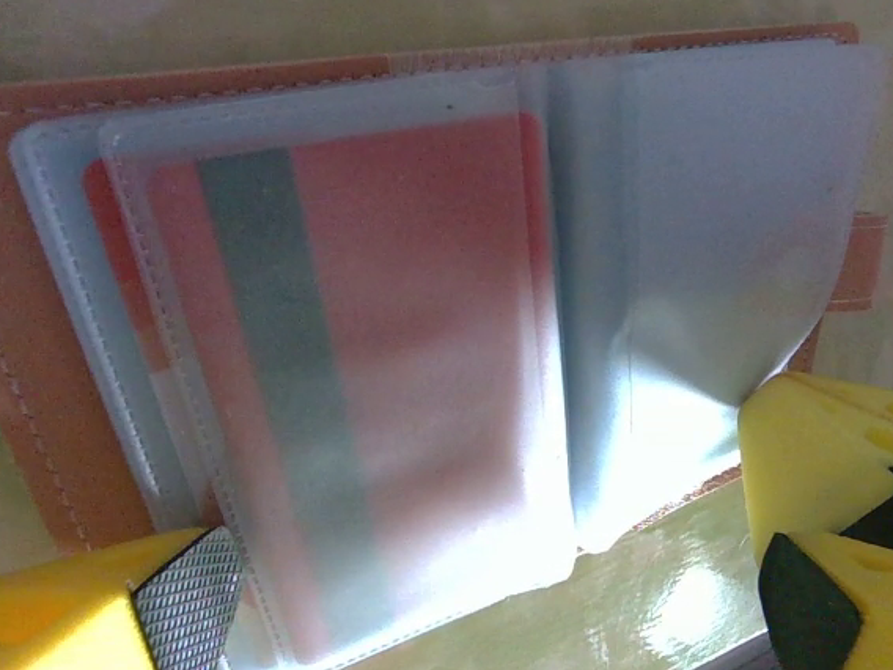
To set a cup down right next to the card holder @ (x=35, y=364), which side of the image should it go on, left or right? left
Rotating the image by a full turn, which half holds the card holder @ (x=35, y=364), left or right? left
